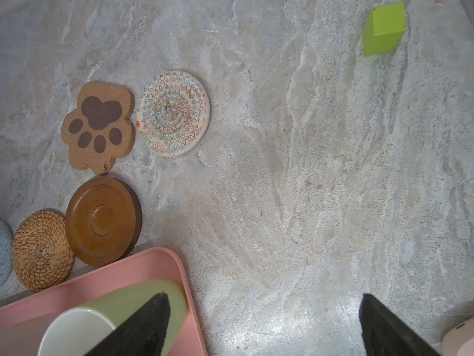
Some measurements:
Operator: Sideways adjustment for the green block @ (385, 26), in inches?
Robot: right 5.0 in
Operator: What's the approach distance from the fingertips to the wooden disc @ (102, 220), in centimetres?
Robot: about 16.4 cm
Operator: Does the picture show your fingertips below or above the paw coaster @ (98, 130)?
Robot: below
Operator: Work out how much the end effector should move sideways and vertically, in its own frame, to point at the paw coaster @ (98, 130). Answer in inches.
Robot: left 9.2 in / up 1.2 in
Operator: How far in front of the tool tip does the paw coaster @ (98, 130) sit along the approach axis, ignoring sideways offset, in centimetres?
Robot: about 22.6 cm
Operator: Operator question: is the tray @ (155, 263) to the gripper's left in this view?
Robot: yes
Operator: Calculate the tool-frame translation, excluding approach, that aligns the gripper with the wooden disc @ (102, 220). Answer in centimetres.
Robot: left 22.1 cm / down 7.2 cm
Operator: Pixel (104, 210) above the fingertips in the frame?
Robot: yes
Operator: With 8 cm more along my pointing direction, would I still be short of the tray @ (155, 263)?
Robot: yes
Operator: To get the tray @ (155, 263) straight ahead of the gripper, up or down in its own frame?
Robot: down
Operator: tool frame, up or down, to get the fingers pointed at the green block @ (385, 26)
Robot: up
